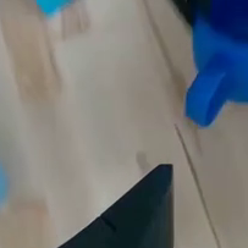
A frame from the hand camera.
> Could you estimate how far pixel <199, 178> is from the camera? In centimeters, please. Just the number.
35.8
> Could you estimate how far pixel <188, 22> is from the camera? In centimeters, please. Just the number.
22.4
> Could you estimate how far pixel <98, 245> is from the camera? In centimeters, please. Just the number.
6.5
